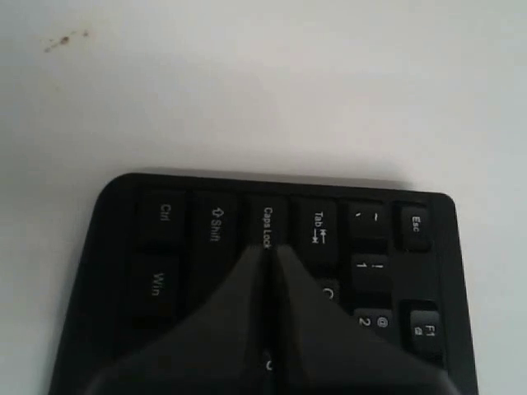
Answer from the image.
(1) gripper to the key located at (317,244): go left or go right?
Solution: right
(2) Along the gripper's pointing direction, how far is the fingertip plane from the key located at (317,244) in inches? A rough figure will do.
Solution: 1
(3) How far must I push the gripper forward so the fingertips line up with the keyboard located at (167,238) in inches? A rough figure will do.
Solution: 1
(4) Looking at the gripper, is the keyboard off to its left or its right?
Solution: left
